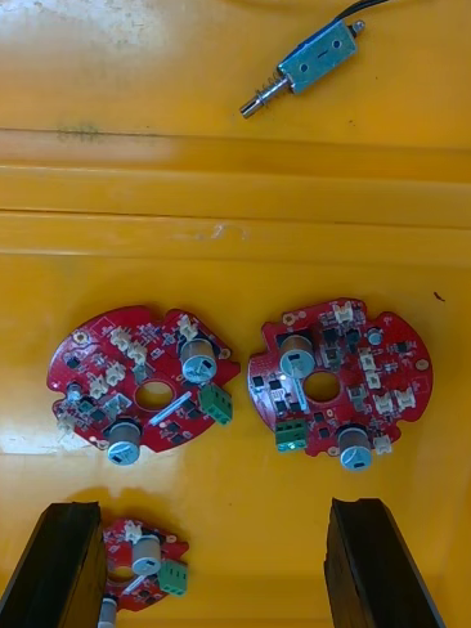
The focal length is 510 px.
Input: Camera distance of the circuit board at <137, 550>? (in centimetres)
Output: Around 28.8 cm
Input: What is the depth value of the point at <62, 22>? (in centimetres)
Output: Around 19.3 cm
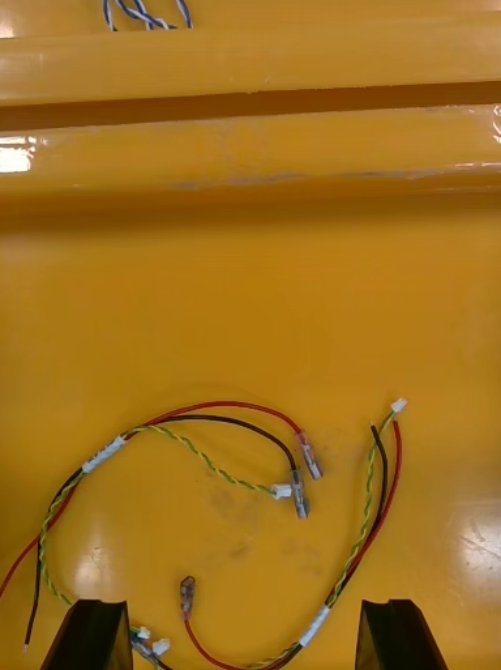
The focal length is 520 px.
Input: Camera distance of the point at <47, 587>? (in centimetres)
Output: Around 24.0 cm
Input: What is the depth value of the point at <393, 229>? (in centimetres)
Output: Around 20.0 cm
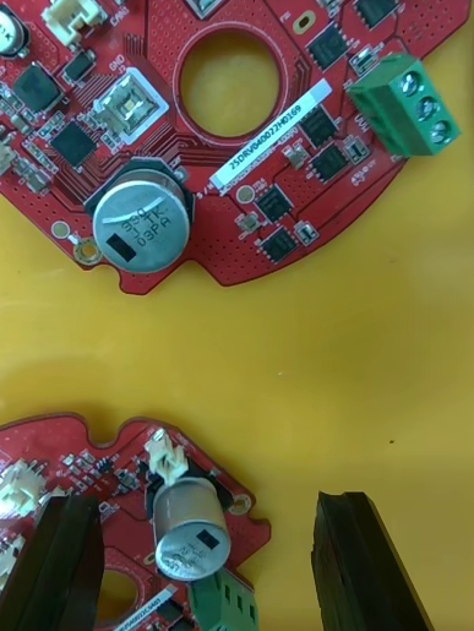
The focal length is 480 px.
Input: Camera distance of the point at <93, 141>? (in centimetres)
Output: Around 8.6 cm
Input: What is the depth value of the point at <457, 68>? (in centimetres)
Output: Around 9.2 cm
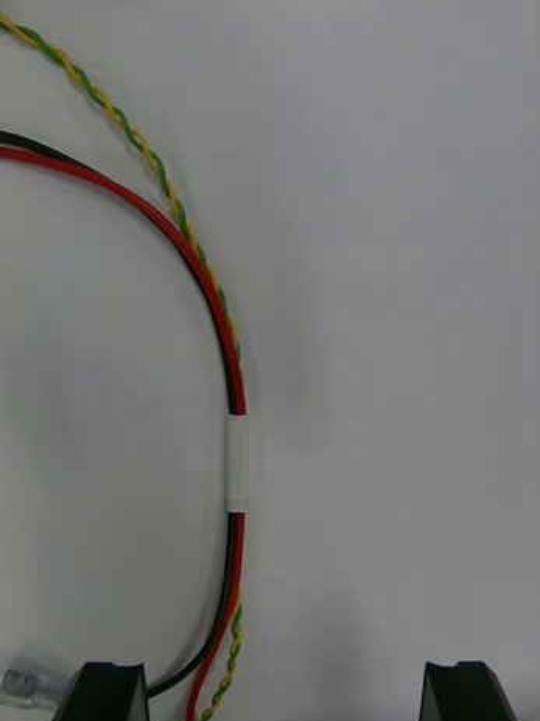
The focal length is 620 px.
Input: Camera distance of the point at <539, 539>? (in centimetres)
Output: Around 15.2 cm
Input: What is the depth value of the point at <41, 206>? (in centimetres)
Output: Around 12.4 cm
